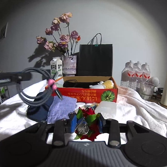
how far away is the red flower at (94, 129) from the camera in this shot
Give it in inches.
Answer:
4.4 inches
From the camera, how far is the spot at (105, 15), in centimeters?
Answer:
64.4 centimeters
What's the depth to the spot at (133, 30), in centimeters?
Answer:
59.7 centimeters
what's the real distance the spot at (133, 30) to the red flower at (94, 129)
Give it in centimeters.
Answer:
78.3 centimeters
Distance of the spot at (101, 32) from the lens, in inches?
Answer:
27.4 inches
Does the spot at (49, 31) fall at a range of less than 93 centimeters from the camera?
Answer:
yes
